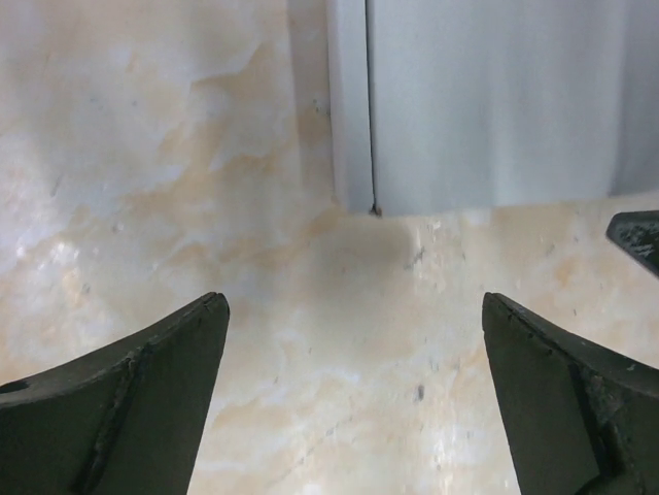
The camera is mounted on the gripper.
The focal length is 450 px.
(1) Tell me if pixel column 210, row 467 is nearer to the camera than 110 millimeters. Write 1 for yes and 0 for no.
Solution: 0
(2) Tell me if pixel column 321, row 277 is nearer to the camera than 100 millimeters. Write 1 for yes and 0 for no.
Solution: 0
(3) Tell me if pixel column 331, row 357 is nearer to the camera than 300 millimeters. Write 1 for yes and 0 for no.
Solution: 1
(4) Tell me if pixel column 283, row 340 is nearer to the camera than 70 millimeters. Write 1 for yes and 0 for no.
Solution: 0
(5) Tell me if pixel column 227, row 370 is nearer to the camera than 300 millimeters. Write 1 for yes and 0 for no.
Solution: 1
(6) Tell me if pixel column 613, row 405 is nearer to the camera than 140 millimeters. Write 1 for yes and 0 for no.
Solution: 1
